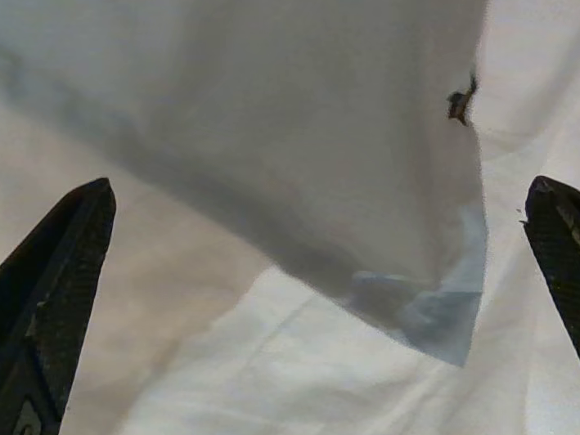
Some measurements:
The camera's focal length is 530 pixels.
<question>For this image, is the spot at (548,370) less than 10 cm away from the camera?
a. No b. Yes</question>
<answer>a</answer>
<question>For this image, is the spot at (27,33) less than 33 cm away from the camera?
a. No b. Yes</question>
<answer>b</answer>
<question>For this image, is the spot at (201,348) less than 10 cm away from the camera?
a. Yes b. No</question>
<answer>b</answer>
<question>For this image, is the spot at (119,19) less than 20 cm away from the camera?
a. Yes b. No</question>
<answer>a</answer>
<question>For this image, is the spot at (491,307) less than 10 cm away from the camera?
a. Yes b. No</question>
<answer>b</answer>
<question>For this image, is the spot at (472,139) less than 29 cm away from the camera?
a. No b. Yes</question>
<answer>b</answer>
